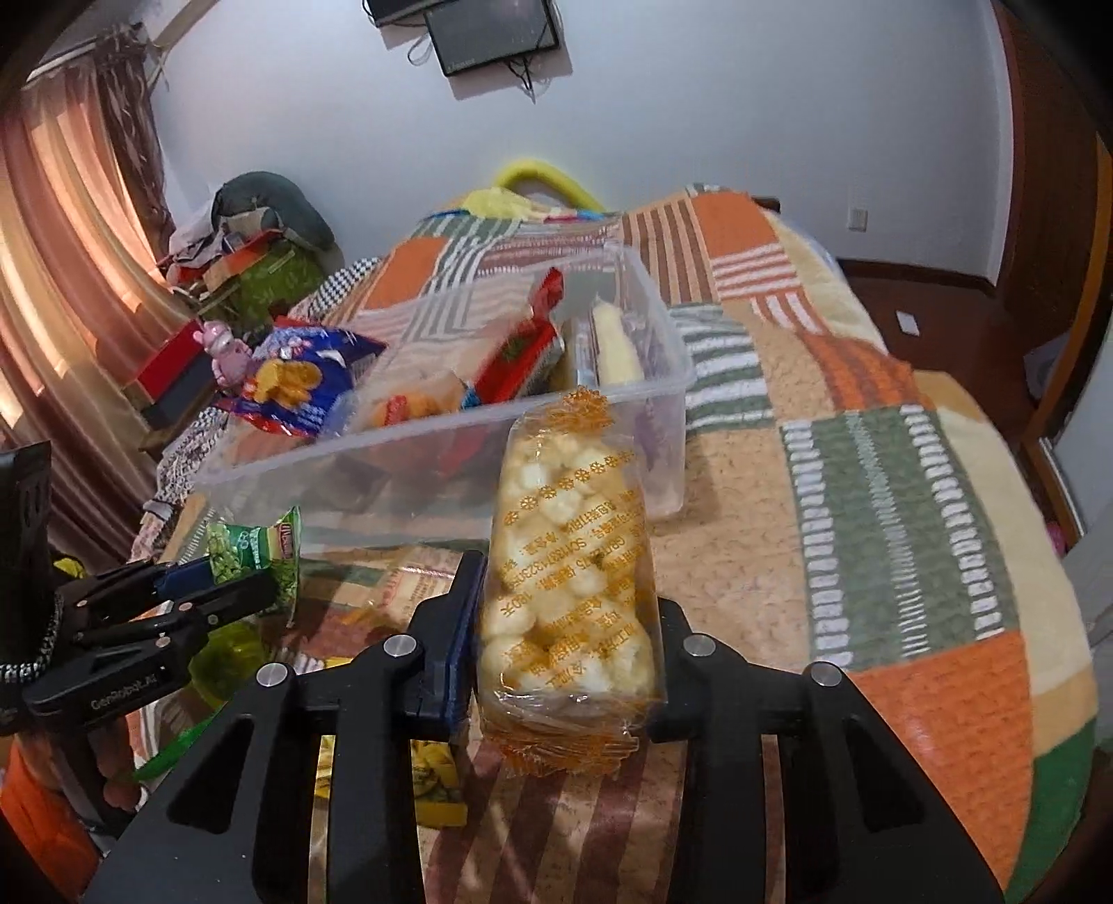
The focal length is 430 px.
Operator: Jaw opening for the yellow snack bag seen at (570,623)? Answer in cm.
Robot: Around 3.4 centimetres.
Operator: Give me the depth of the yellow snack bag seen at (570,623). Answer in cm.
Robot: Around 7.5 centimetres.
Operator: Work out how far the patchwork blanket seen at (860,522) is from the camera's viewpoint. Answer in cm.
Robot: Around 14.3 centimetres.
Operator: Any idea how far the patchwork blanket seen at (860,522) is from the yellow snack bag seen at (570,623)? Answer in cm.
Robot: Around 14.4 centimetres.
